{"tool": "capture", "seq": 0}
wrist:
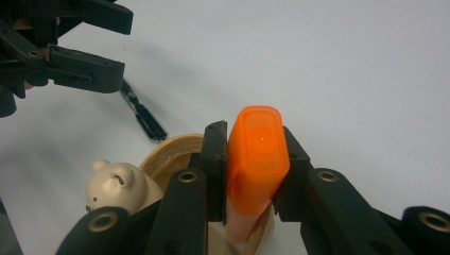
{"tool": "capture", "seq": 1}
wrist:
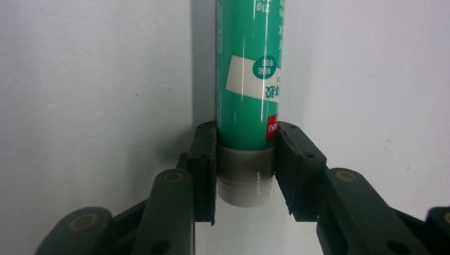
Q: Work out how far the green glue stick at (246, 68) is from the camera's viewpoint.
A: 2.7 in
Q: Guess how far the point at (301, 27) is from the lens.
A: 4.5 in
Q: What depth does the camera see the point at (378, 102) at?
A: 6.2 in
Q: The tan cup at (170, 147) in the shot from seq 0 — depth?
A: 5.0 in
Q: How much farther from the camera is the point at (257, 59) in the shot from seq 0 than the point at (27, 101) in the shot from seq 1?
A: 7.5 in
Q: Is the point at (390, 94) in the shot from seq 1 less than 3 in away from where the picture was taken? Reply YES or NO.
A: NO
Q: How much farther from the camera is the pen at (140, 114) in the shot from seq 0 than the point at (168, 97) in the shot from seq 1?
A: 5.9 in
